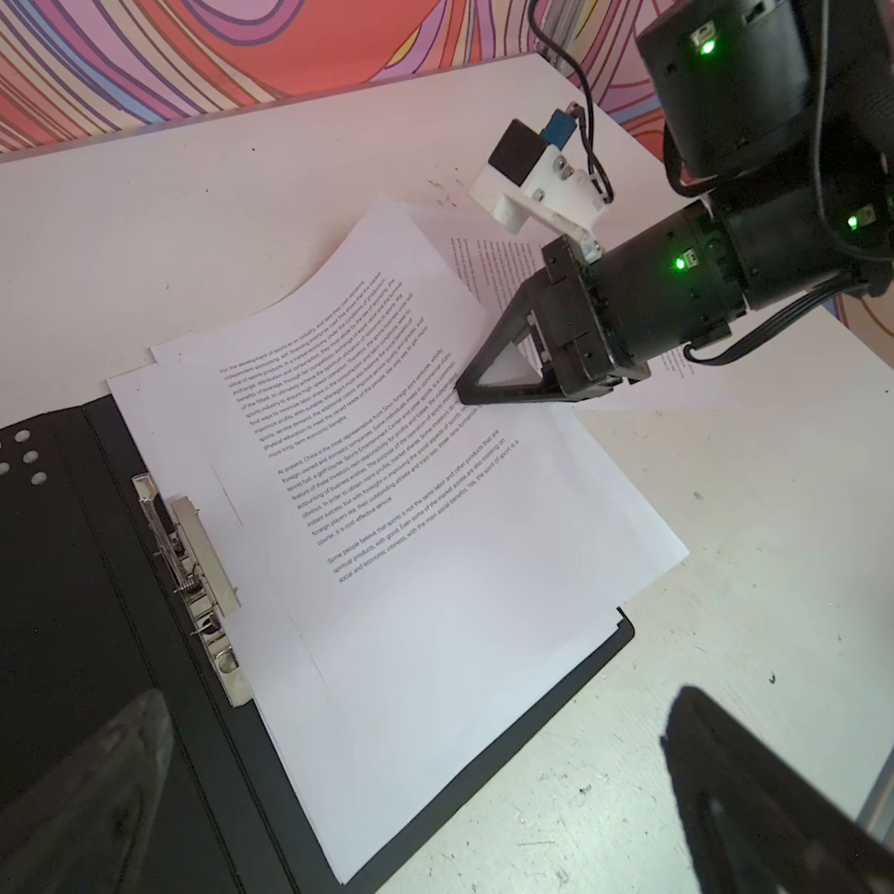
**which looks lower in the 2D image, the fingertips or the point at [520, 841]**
the point at [520, 841]

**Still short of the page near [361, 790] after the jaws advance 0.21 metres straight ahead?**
nope

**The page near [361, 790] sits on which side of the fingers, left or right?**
left

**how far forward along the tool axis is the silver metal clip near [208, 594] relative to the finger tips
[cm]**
15.3

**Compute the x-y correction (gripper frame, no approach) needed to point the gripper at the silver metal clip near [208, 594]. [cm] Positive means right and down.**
[-11.2, 10.9]

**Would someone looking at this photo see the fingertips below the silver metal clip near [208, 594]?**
yep

